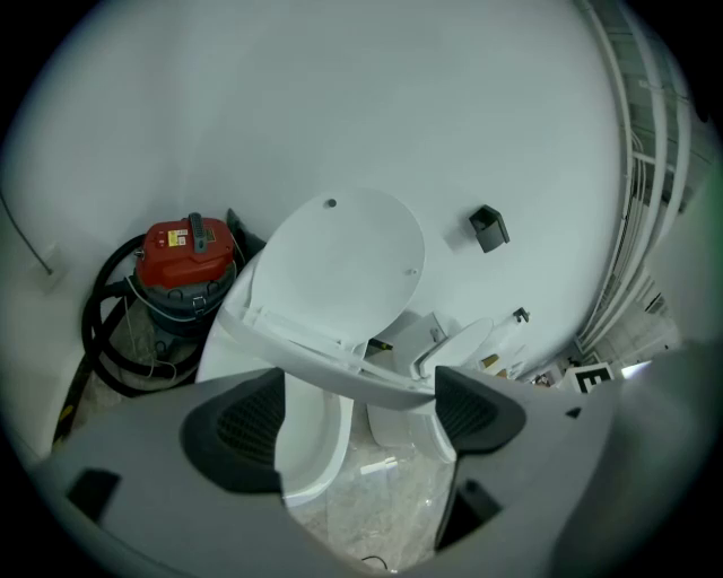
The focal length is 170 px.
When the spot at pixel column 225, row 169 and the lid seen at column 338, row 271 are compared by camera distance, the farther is the spot at pixel column 225, row 169.
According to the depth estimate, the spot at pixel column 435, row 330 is seventy-eight centimetres from the camera.
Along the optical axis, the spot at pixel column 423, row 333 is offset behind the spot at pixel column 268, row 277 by forty-seven centimetres.
